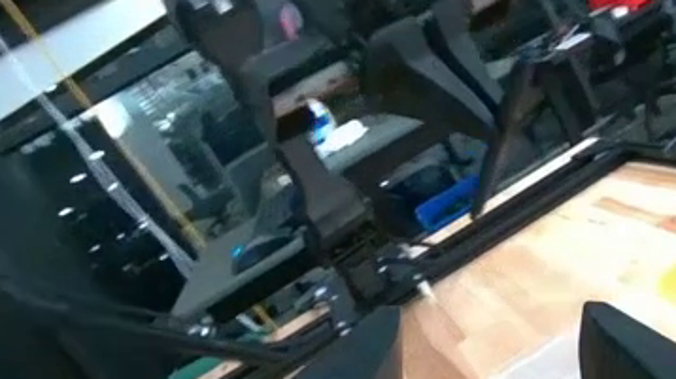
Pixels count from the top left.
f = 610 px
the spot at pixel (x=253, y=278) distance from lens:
1.072 m
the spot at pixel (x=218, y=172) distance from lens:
3.760 m
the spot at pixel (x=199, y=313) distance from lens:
1.078 m
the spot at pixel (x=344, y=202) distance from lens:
0.711 m
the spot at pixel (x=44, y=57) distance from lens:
3.543 m
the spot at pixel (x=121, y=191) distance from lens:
3.658 m
